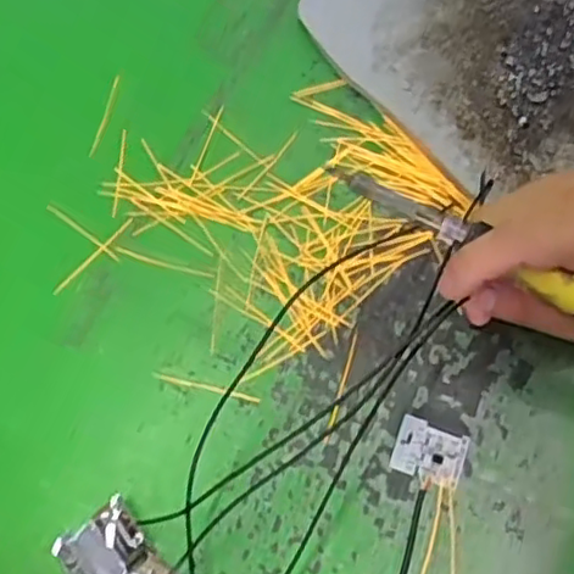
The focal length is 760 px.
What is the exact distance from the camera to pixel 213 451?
361 mm

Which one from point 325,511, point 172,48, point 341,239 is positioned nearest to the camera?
point 325,511

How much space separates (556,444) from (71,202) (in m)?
0.271

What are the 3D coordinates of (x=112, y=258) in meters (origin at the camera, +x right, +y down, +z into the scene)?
(-0.088, -0.015, 0.392)

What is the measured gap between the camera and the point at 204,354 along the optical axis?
1.233 feet

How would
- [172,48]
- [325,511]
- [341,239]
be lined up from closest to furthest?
[325,511] < [341,239] < [172,48]

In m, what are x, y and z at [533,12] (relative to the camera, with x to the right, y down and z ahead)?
(0.144, -0.160, 0.419)

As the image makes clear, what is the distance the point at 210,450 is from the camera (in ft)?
1.187

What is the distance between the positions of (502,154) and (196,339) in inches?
7.32

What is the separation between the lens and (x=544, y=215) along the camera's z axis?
306 mm

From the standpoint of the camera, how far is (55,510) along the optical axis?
35.7cm

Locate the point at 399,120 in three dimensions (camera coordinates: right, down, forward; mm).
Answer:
(62, -92, 408)

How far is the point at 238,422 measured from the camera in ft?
1.194

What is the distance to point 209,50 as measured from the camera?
0.427 m

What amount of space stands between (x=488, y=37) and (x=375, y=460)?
240 mm

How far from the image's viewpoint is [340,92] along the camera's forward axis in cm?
42.1

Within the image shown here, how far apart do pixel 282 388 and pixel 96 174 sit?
0.153 meters

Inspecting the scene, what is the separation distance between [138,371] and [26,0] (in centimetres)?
24.2

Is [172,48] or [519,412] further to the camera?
[172,48]

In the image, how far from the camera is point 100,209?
1.318 feet

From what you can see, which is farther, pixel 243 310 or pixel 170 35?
pixel 170 35

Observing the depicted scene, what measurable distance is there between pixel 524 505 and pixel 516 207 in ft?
0.446

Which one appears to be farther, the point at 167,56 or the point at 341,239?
the point at 167,56
